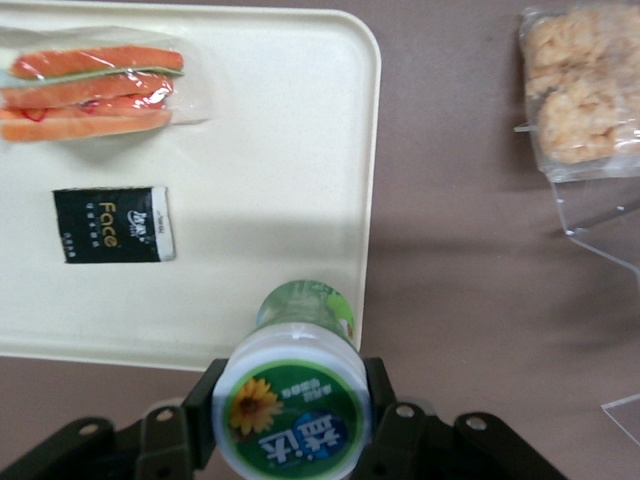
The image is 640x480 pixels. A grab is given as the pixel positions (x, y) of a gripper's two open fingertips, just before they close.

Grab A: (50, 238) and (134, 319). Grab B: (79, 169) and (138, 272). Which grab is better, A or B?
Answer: B

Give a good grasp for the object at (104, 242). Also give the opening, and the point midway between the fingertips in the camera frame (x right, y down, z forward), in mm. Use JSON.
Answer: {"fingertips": [[76, 176], [159, 268]], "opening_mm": 90, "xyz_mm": [-155, -13, 288]}

